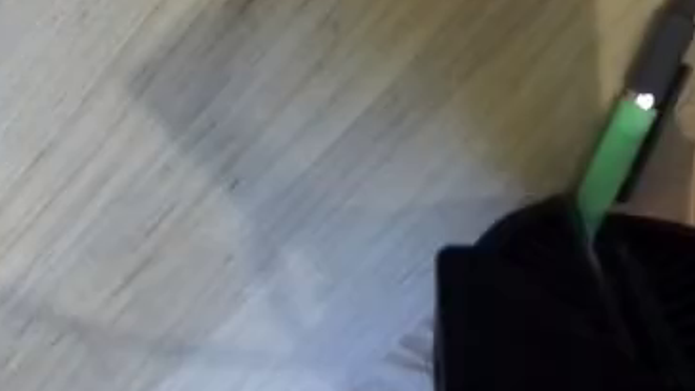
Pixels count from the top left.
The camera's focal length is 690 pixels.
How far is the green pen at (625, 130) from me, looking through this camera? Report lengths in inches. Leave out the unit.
7.3
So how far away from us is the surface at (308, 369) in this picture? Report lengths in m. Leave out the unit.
0.217
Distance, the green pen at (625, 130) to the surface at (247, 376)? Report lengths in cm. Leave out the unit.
13.3
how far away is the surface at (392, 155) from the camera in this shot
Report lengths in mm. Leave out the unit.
190
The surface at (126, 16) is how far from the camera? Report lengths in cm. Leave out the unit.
17.1
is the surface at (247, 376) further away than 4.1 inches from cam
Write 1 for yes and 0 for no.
1
